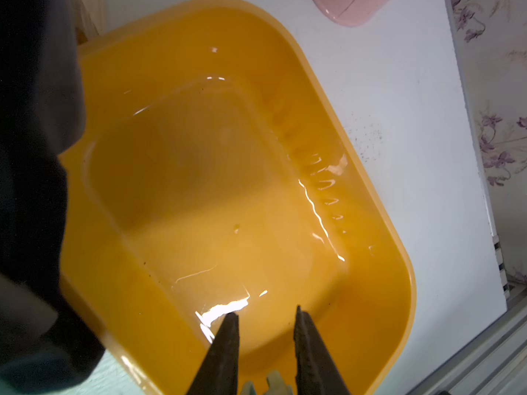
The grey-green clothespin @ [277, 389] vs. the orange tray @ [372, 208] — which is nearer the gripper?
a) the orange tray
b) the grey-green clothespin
b
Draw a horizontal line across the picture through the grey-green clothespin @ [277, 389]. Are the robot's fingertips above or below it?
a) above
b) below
a
